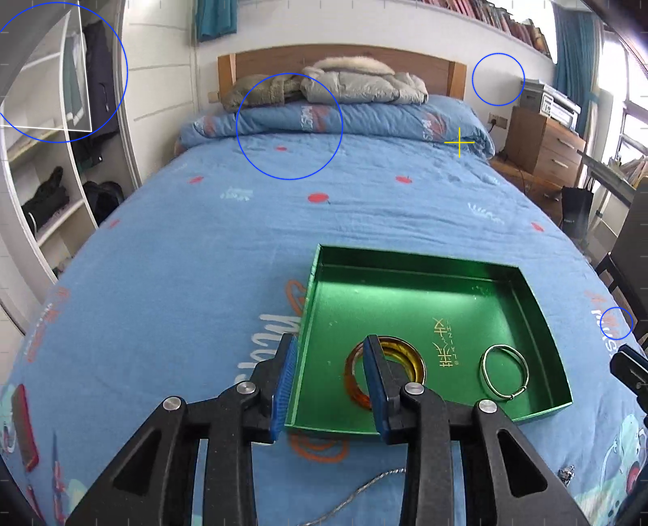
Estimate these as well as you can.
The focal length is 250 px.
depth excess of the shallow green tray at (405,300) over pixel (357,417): 10.0 centimeters
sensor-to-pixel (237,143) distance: 86.8 centimeters
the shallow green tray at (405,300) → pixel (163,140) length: 152.7 centimeters
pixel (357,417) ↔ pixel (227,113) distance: 124.1 centimeters
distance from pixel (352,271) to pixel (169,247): 31.9 centimeters
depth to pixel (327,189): 51.8 centimeters
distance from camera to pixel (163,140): 104.3 centimeters
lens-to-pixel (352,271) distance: 32.4 centimeters
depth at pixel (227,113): 90.9 centimeters
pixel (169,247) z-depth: 37.3 centimeters
